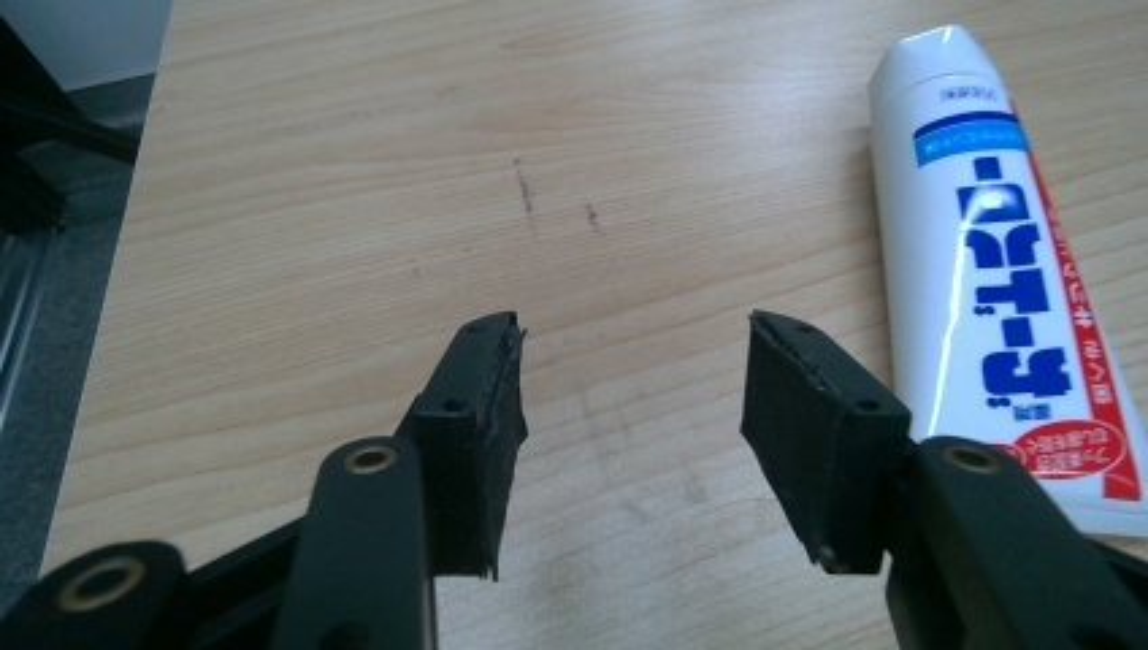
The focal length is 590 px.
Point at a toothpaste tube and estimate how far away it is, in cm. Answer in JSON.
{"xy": [1011, 383], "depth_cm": 13.8}
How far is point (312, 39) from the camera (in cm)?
28.4
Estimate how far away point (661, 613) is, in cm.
13.4
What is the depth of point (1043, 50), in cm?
24.2
